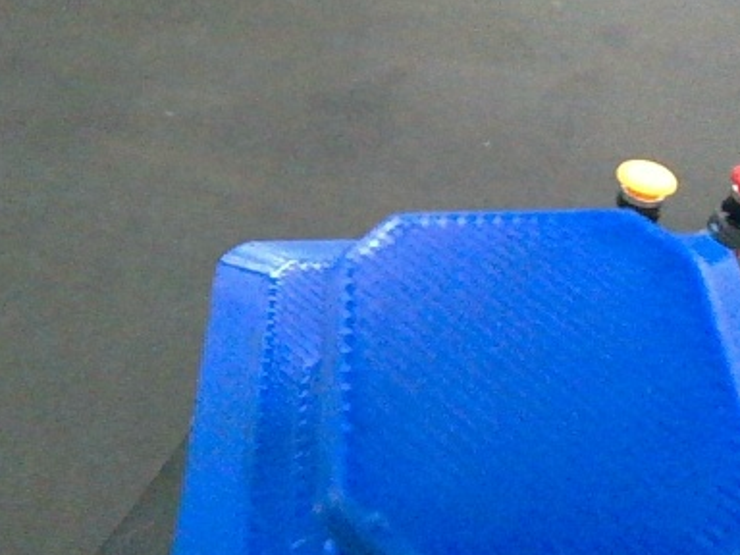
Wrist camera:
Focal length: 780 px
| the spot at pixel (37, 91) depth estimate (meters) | 0.70 |
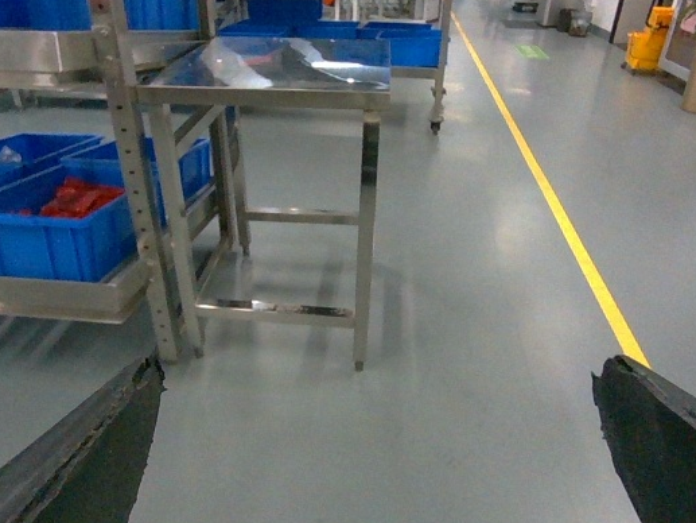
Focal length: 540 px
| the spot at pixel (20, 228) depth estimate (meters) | 1.18 |
